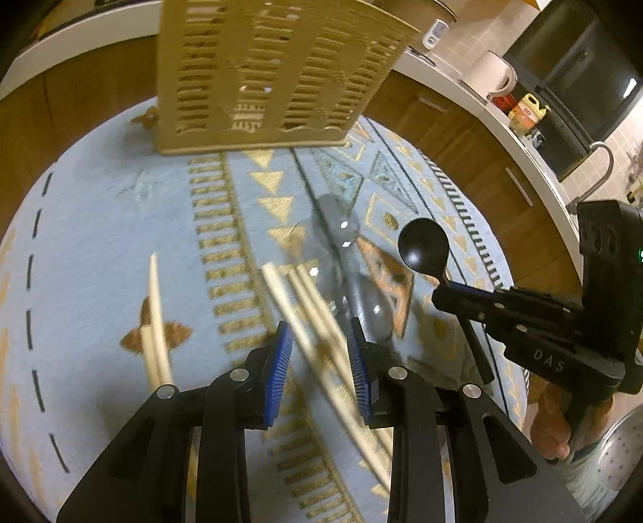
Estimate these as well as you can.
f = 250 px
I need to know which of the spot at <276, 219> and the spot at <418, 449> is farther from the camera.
spot at <276, 219>
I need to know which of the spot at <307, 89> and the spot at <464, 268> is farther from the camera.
spot at <464, 268>
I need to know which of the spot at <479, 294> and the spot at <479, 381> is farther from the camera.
spot at <479, 381>
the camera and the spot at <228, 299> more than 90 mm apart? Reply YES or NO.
YES
